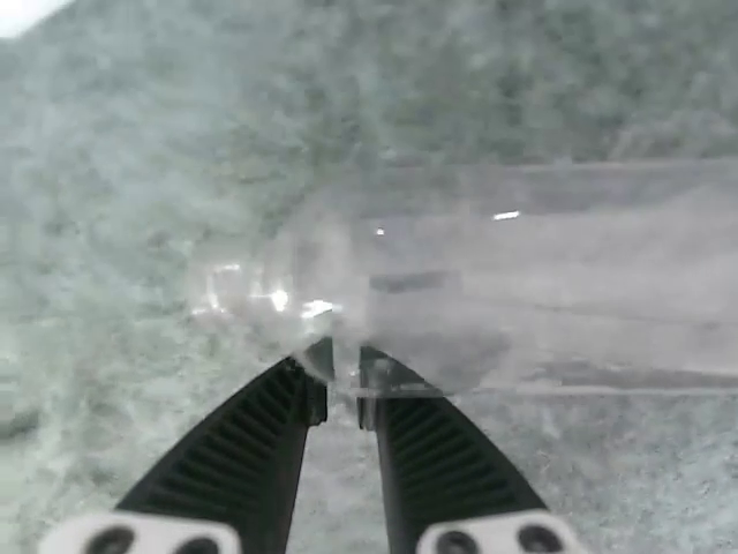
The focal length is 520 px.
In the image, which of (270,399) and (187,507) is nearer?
(187,507)

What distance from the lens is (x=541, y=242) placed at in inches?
4.78

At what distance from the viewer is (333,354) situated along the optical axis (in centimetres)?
12.9

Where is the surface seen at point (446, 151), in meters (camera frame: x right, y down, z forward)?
(0.014, -0.027, 0.112)

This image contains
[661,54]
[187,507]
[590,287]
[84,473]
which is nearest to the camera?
[187,507]

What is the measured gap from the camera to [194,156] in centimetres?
11.4

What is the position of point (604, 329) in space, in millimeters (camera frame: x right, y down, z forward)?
(57, 13, 132)

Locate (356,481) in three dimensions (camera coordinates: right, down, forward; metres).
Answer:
(-0.007, 0.062, 0.158)

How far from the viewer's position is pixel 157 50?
0.104 meters

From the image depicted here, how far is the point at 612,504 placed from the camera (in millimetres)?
160

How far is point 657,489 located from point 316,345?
0.113 meters

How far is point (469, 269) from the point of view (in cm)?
12.5

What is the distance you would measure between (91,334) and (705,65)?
0.154m

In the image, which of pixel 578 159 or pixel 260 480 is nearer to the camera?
pixel 260 480

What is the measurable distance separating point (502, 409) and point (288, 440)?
2.55 inches

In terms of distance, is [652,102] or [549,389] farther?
[549,389]

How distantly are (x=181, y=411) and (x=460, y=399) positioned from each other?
78 mm

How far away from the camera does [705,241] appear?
0.396 feet

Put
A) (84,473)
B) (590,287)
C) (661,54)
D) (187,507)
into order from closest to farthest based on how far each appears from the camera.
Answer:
(187,507) < (661,54) < (590,287) < (84,473)

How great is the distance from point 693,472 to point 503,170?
112 millimetres

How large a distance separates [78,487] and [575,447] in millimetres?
151

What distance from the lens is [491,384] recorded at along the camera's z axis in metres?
0.140

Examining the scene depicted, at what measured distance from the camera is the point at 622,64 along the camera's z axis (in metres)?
0.104
